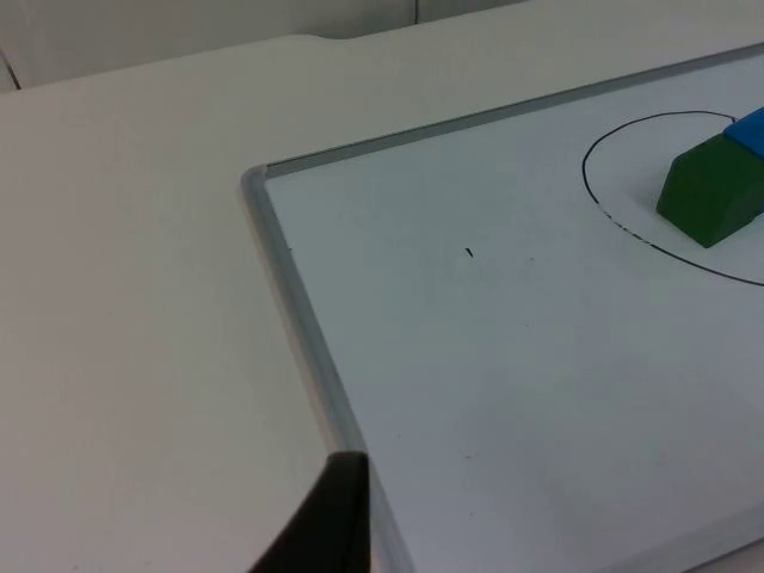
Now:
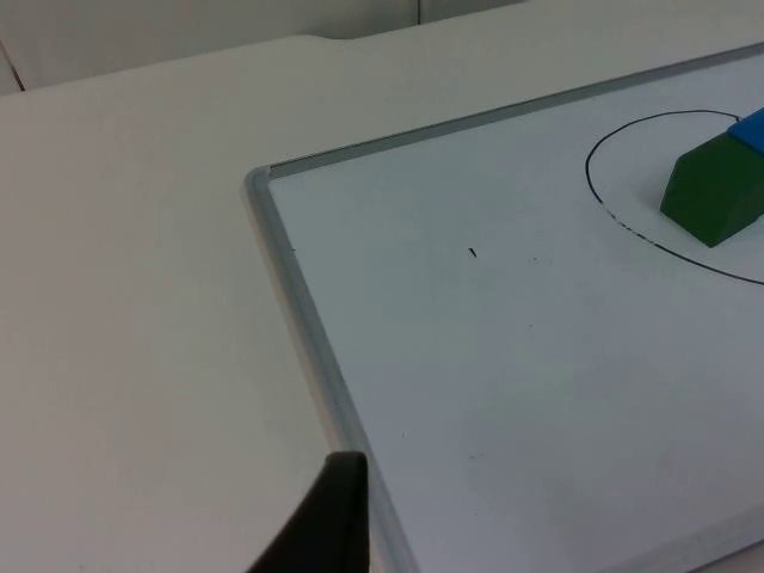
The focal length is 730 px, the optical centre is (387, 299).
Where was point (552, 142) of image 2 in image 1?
[548, 143]
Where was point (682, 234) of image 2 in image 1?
[678, 235]
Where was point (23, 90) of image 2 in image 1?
[19, 88]
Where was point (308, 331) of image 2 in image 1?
[304, 331]
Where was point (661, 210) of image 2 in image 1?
[658, 211]
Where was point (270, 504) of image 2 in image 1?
[266, 505]
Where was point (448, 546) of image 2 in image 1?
[443, 547]
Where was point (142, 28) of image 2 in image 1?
[139, 27]
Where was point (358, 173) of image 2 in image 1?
[355, 173]
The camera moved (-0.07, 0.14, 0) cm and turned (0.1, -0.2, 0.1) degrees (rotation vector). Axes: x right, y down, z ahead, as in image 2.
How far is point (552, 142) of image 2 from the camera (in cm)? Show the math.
Same point in image 1: (548, 143)
Lens distortion: small
Corrected for the turn = (548, 143) rotated by (-0.1, 0.2, -0.1) degrees = (550, 144)
Parallax in x = 550 - 552 = -2 px, too small to triangulate
Depth: about 61.0 cm
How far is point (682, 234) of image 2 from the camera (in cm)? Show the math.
Same point in image 1: (678, 235)
Lens distortion: small
Corrected for the turn = (678, 235) rotated by (-0.1, 0.2, -0.1) degrees = (681, 236)
Parallax in y = 236 - 234 = 2 px, too small to triangulate
Depth: about 53.4 cm
